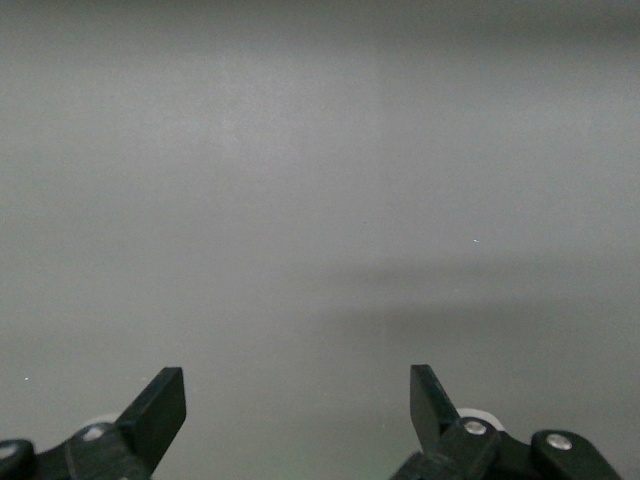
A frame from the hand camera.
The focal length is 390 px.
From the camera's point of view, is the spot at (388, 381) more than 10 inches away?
yes
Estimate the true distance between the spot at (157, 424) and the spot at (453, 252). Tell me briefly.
distance from the spot at (157, 424) to the spot at (453, 252) is roughly 20.1 inches
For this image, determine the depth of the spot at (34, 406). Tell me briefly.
The depth of the spot at (34, 406) is 24.4 inches.
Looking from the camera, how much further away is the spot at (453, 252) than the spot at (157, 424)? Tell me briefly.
The spot at (453, 252) sits deeper in the scene than the spot at (157, 424), by 17.5 inches.
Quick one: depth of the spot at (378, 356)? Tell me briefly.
The z-distance from the camera to the spot at (378, 356) is 23.6 inches.
